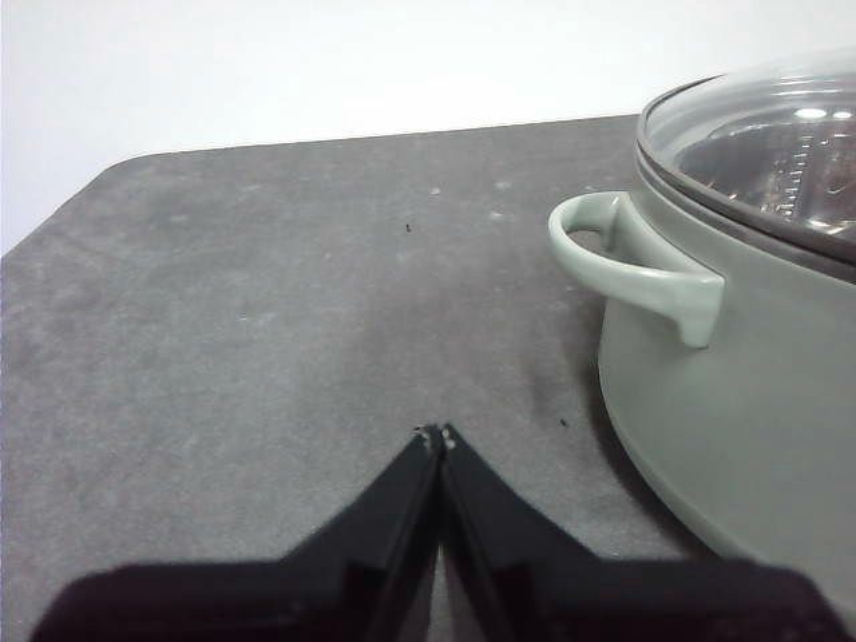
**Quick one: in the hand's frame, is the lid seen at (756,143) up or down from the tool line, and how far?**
0.049 metres up

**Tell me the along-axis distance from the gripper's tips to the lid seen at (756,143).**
around 0.187 metres

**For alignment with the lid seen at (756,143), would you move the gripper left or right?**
right

